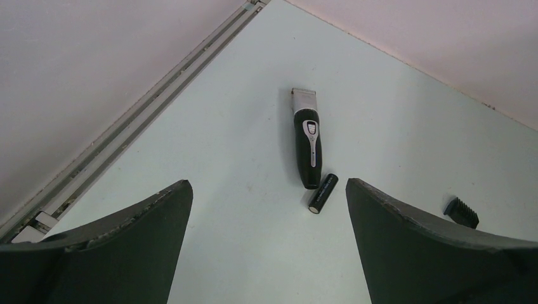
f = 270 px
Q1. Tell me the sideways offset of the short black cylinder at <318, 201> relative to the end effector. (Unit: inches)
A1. Right 2.7 inches.

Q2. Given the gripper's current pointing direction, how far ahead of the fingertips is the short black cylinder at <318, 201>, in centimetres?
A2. 11.3 centimetres.

